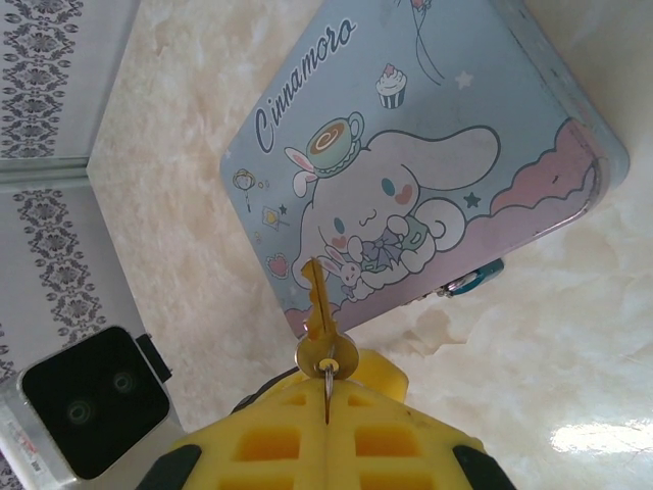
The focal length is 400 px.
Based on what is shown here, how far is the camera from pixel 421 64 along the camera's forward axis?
0.146 m

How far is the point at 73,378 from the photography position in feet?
0.434

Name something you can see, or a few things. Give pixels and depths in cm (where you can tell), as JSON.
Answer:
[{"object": "key", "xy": [318, 302]}, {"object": "padlock", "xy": [471, 279]}, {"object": "light-blue cartoon tin", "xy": [429, 134], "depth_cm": 15.1}]

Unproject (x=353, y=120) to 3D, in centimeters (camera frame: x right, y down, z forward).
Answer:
(1.2, -5.6, 17.4)

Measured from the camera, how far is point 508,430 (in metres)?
0.235

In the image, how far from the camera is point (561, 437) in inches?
8.44

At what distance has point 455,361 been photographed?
25.1cm

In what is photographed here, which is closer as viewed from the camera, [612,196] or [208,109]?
[612,196]

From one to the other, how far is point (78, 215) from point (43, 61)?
276 millimetres

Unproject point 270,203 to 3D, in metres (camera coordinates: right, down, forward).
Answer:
(-0.031, -0.026, 0.225)

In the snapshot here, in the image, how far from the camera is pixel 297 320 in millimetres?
232

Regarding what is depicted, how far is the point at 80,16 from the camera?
46.7 centimetres

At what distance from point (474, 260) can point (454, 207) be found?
0.021m

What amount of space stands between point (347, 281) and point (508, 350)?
10.5 centimetres

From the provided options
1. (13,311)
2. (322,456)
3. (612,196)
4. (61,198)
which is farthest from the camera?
(61,198)

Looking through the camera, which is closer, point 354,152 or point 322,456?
point 322,456

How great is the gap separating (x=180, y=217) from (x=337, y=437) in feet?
1.470

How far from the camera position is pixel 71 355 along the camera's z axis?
13.5cm
